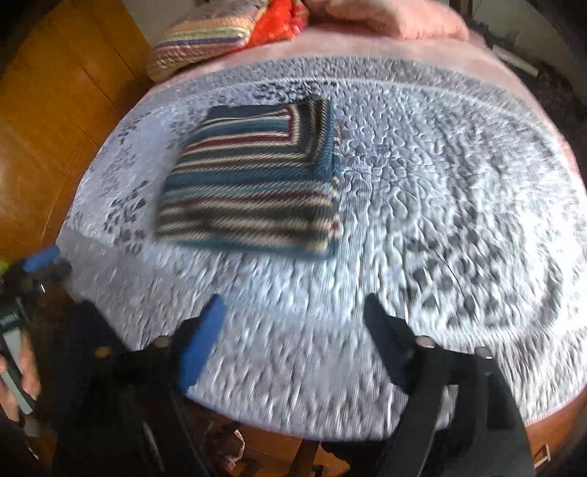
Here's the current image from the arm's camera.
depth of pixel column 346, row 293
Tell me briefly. The camera sees pixel column 346, row 293 at a depth of 239 mm.
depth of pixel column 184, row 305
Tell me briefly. The camera sees pixel column 184, row 305 at a depth of 275 mm.
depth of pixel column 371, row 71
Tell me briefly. The camera sees pixel column 371, row 71 at a depth of 406 mm.
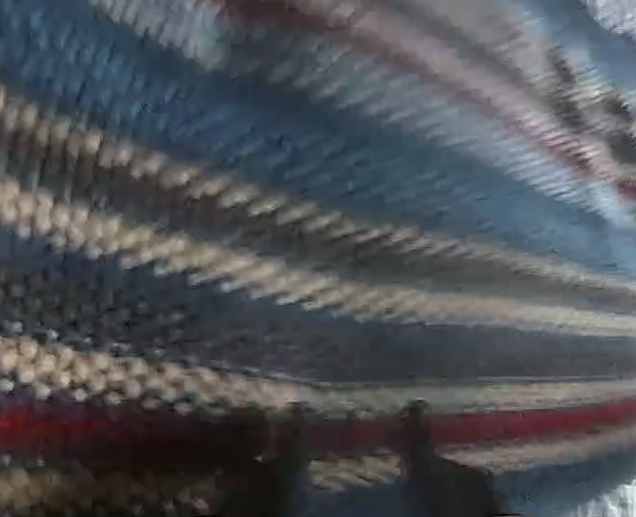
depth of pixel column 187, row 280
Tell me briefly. The camera sees pixel column 187, row 280 at a depth of 127 mm.
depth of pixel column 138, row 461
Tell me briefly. The camera sees pixel column 138, row 461 at a depth of 109 mm.
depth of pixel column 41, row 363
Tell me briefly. The camera sees pixel column 41, row 363 at a depth of 102 mm.
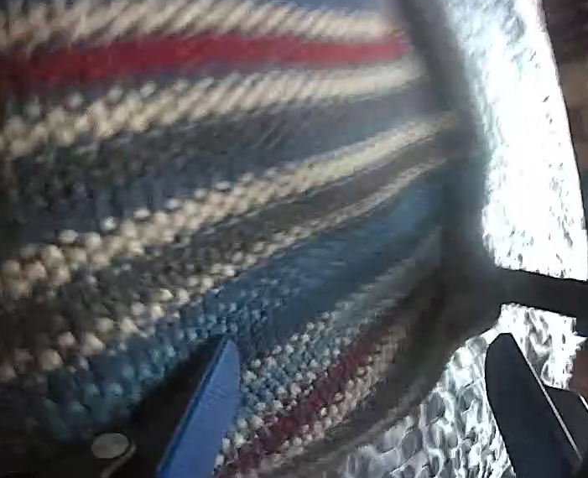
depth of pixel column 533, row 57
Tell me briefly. The camera sees pixel column 533, row 57 at a depth of 519 mm.
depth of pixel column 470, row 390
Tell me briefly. The camera sees pixel column 470, row 390 at a depth of 318 mm.
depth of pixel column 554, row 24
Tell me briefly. The camera sees pixel column 554, row 24 at a depth of 1907 mm.
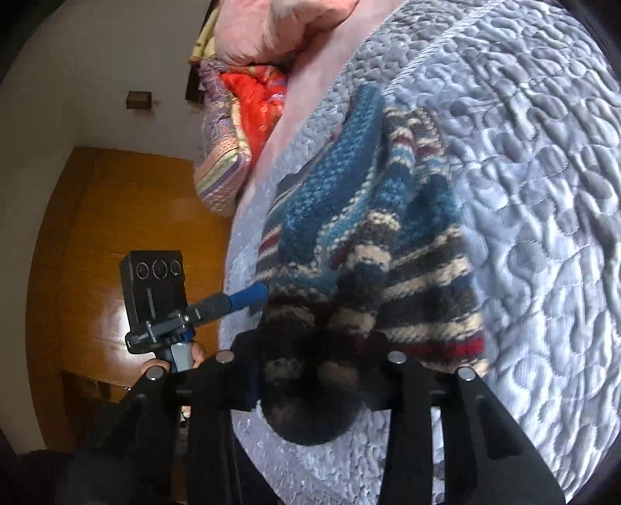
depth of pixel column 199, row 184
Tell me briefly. The camera sees pixel column 199, row 184 at a depth of 888 mm.
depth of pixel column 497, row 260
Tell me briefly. The camera sees pixel column 497, row 260 at a depth of 108 mm.
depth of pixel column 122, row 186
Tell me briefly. The camera sees pixel column 122, row 186 at a depth of 1772 mm.
